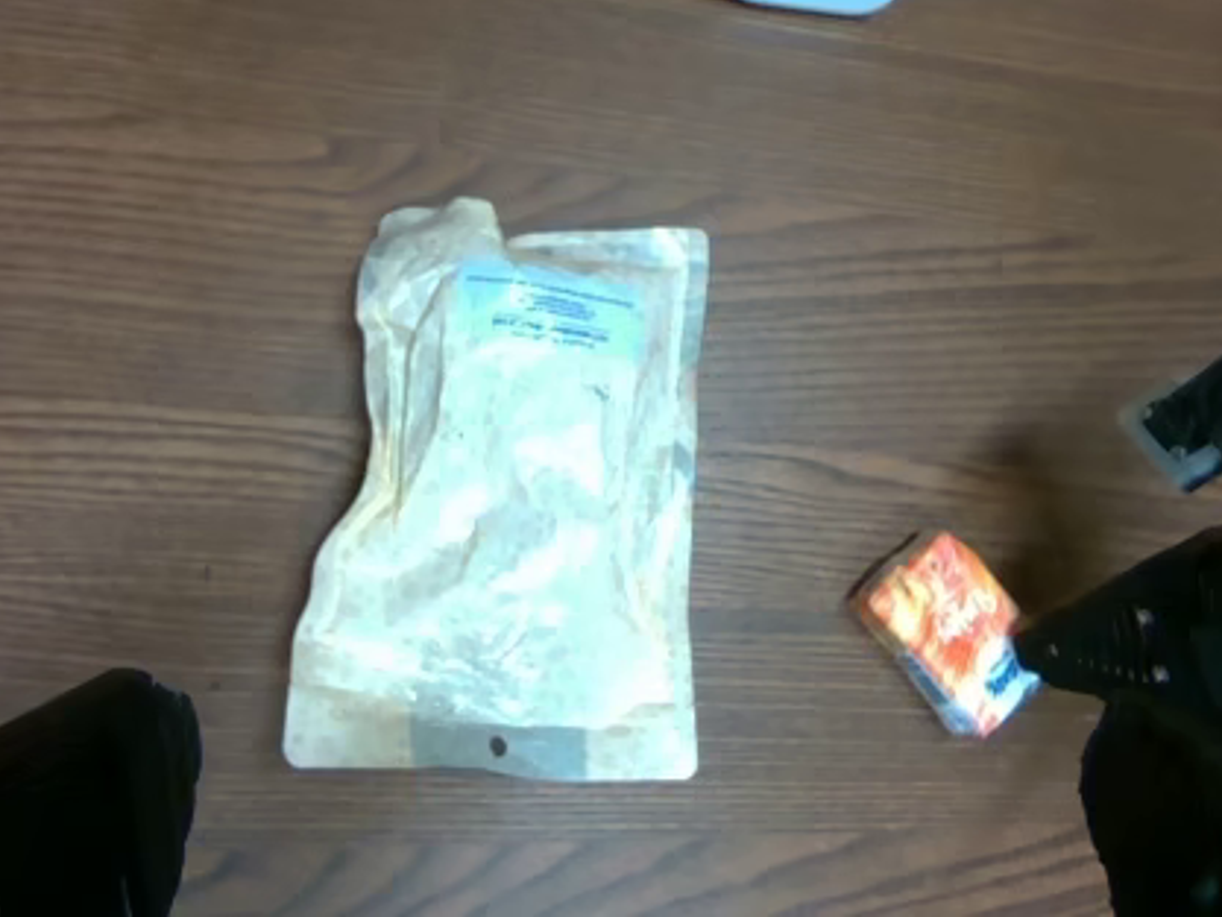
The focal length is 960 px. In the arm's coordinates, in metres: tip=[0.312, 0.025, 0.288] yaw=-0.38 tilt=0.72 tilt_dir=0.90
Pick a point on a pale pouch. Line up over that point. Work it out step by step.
Pale pouch: at (493, 648)
Spot straight below the gripper: (446, 645)
Error right in the image ~ 0.017 m
Error up in the image ~ -0.001 m
Image right, in the arm's axes = (cos(yaw), sin(yaw)) = (cos(-0.38), sin(-0.38)) = (0.929, -0.371)
Image up, in the arm's axes = (-sin(yaw), cos(yaw)) = (0.371, 0.929)
Move = error right * image right + error up * image up = 0.017 * (0.929, -0.371) + (-0.001) * (0.371, 0.929) = (0.015, -0.007) m
Target = tip + move = (0.312, 0.025) + (0.015, -0.007) = (0.327, 0.018) m
Length of the move = sqrt(0.015**2 + (-0.007)**2) = 0.017 m
Lined up already (within 0.02 m)? 0.017 < 0.02, so yes
